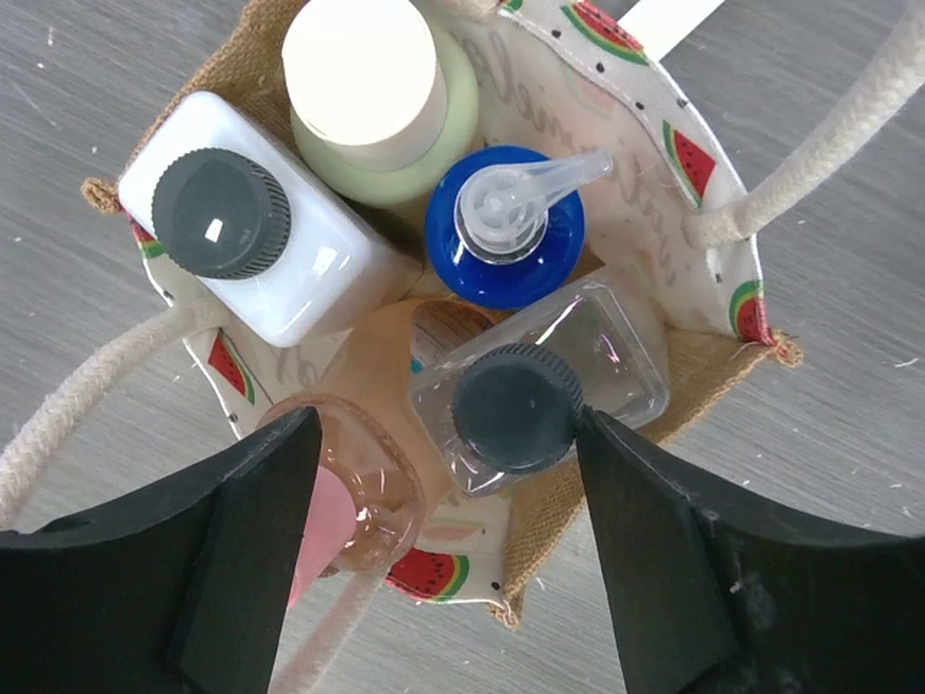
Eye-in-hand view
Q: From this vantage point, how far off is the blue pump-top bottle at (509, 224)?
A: 16.4 cm
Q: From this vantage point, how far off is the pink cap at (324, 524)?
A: 15.4 cm
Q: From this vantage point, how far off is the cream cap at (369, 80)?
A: 17.0 cm
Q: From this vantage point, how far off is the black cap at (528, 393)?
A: 15.2 cm
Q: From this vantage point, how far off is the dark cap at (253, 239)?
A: 15.4 cm
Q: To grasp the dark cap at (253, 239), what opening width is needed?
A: 3.6 cm
